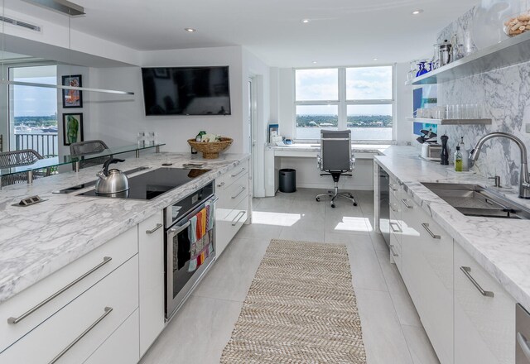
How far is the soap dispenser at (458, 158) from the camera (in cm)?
278.9
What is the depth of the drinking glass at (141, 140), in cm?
452.3
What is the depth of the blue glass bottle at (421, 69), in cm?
340.4
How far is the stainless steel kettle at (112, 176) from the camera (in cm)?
200.6
